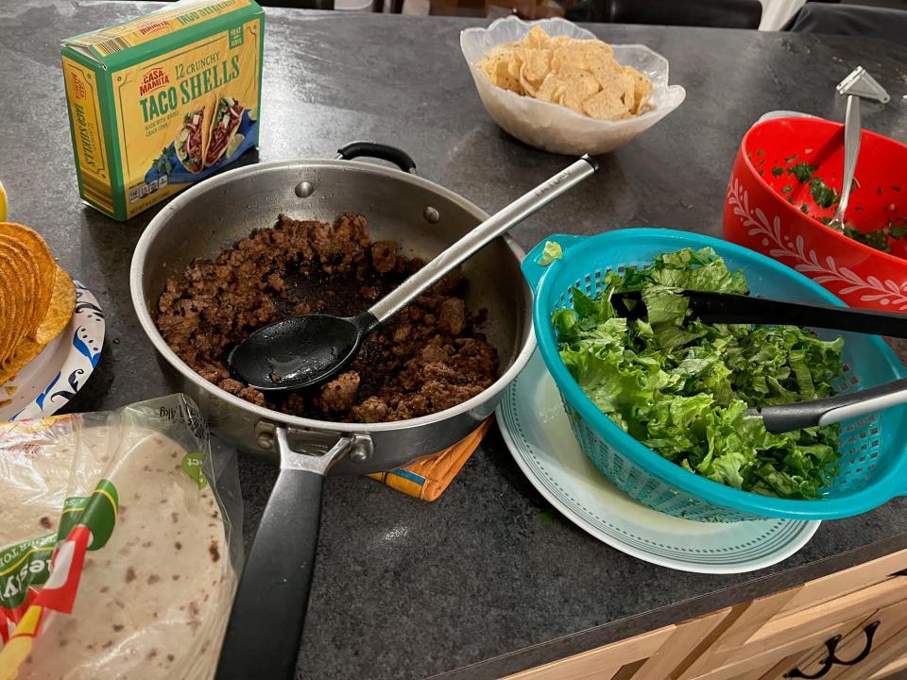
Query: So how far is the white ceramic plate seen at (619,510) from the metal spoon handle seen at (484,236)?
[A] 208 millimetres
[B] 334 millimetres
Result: [A]
